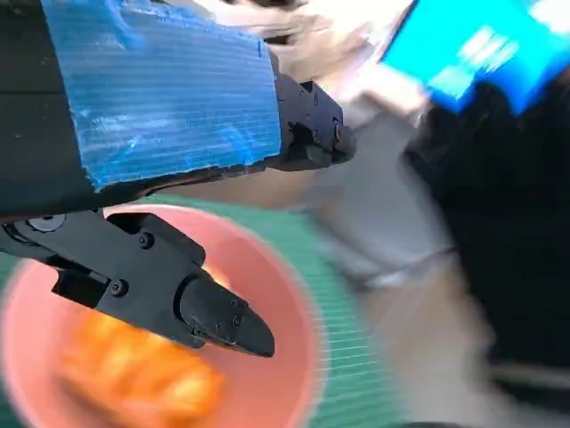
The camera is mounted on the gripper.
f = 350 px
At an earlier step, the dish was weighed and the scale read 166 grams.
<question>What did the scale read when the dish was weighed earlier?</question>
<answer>The scale read 166 grams.</answer>
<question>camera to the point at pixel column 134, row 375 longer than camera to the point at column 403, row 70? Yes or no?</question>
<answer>No</answer>
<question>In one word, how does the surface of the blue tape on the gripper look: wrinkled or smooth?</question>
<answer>Wrinkled</answer>
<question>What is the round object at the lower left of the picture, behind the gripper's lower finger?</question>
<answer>It is a pink bowl or dish with blurry orange things in it.</answer>
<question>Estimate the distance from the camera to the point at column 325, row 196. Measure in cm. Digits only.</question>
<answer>109.6</answer>
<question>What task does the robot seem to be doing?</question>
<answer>It seems to be reaching with its gripper to pick something up from a dish or put something into it.</answer>
